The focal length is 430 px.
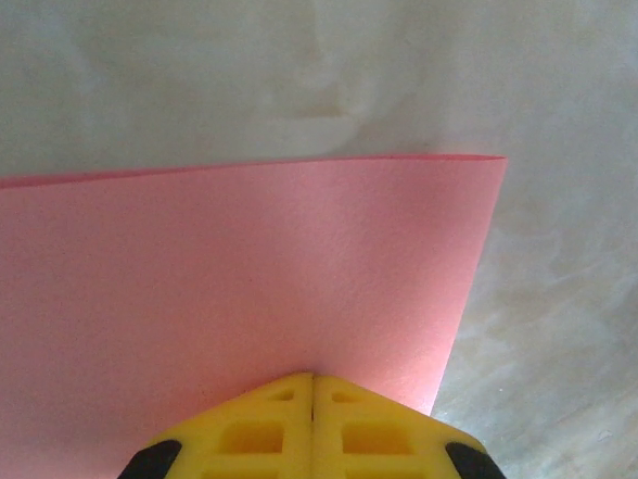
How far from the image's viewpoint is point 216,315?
0.073m

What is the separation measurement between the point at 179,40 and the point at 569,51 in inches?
2.95

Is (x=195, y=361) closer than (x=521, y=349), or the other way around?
(x=195, y=361)

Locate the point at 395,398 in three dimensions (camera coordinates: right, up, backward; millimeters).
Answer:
(19, -40, -108)

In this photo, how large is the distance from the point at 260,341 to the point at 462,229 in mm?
47

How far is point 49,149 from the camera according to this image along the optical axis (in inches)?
2.08

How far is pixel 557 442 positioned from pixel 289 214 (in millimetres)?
175

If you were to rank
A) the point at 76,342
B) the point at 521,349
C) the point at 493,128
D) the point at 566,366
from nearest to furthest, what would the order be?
the point at 76,342, the point at 493,128, the point at 521,349, the point at 566,366

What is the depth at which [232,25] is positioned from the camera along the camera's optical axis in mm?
56

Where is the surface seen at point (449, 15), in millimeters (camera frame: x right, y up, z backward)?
(21, 36, -70)

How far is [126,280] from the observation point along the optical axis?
0.063 m

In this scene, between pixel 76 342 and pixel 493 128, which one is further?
pixel 493 128

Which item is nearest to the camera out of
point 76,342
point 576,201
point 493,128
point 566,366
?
point 76,342

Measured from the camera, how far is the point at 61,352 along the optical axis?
0.209 ft

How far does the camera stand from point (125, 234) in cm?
6.0

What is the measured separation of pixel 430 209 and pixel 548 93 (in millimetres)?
35

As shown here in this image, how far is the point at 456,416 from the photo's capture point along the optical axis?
13.0 cm

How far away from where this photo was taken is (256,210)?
0.067 m

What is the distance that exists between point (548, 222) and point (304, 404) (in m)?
0.075

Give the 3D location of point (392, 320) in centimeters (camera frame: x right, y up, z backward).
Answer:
(1.6, -1.8, -9.3)

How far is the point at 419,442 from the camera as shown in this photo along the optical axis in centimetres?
6.4

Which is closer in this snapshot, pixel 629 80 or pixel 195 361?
pixel 195 361

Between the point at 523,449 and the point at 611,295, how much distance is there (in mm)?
70
